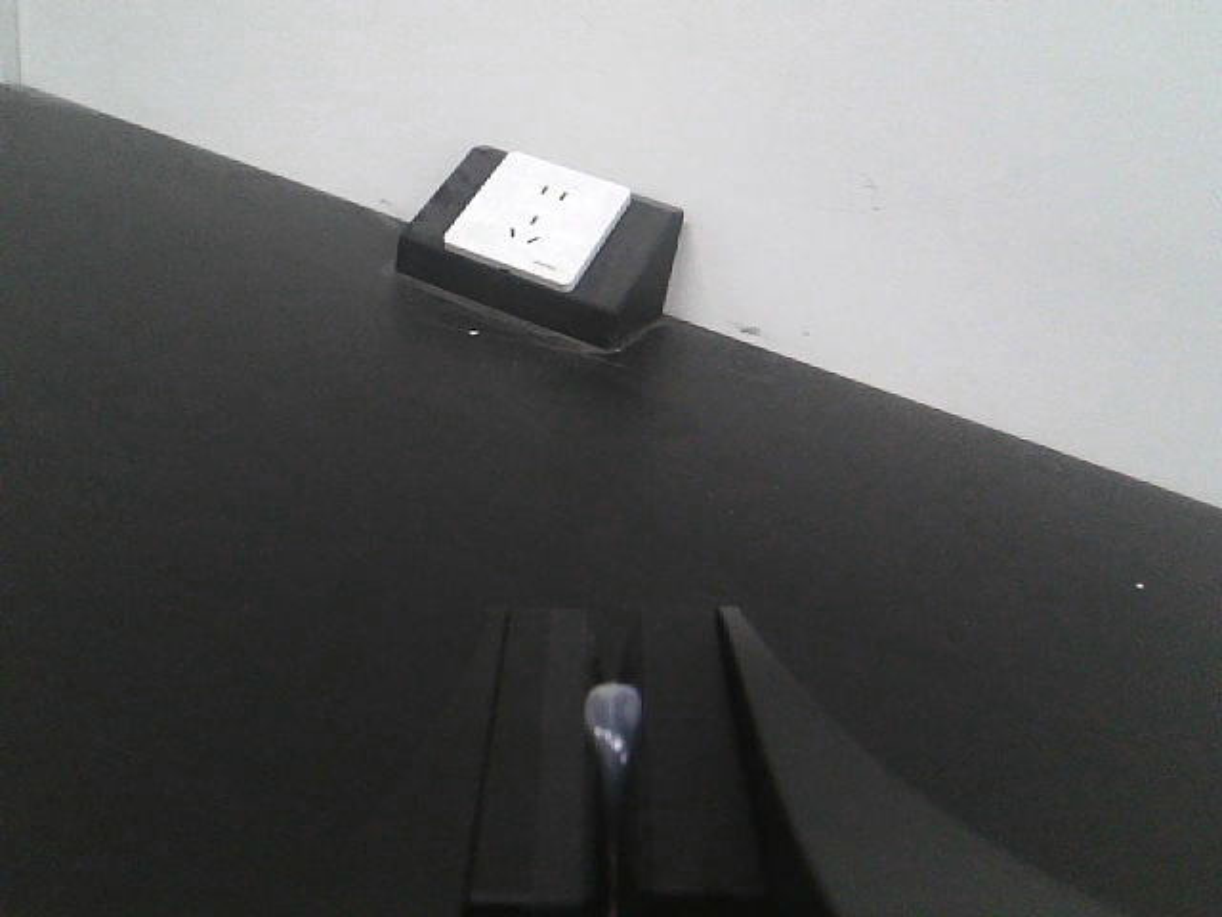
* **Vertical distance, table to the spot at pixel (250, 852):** 0 mm.
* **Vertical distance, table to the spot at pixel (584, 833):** 141 mm.
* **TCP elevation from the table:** 128 mm.
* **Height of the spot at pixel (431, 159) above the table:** 49 mm.
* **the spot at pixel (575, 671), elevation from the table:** 141 mm.
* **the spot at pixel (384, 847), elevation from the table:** 141 mm.
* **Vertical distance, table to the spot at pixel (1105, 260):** 110 mm.
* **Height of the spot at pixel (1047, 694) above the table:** 0 mm.
